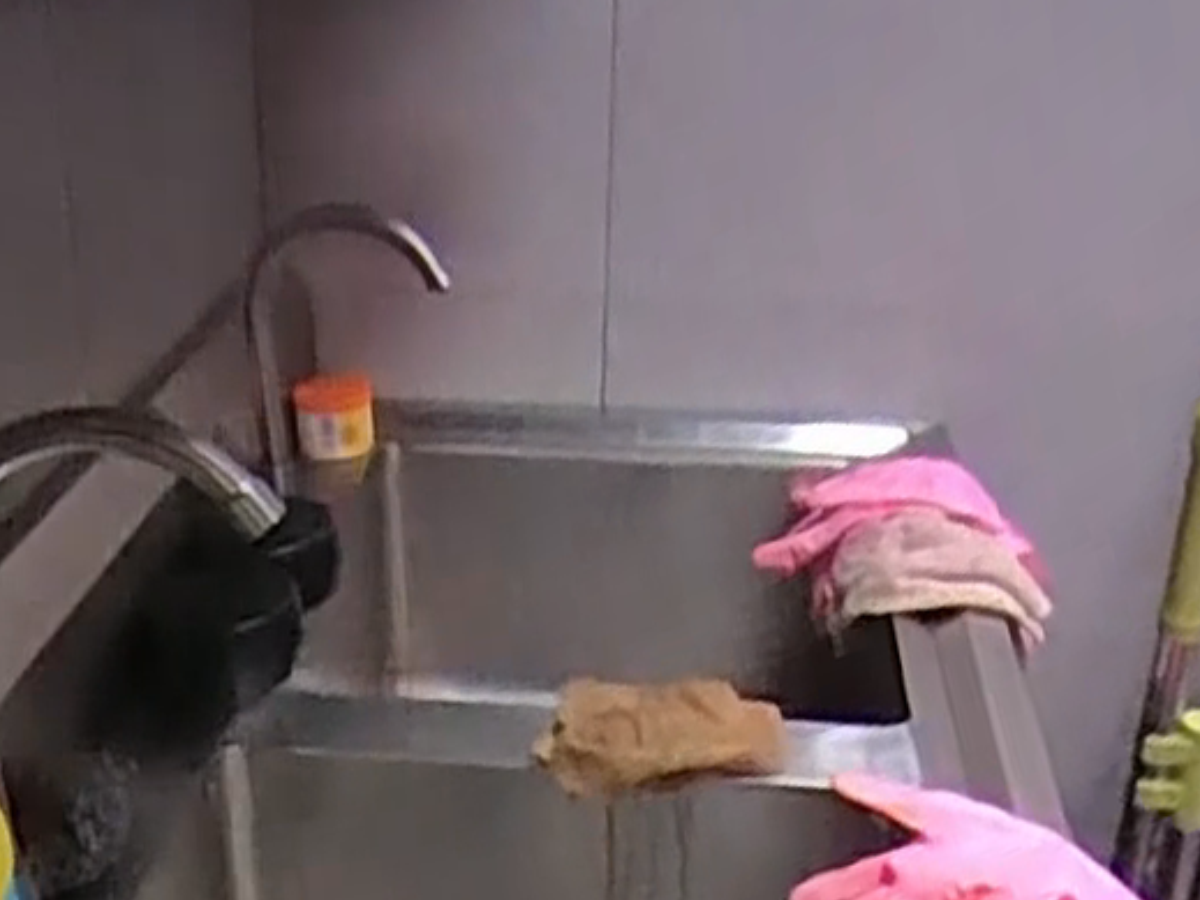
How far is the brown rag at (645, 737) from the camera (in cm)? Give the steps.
Opposite edges: (533, 745), (786, 743)
Actual span ≈ 14.9 cm
Span in pixels = sqrt((786 - 533)^2 + (745 - 743)^2) = 253 px
Focal length ≈ 1580 px
Distance = focal length * actual span / span in pixels = 1580 * 14.9 / 253 = 93.1 cm
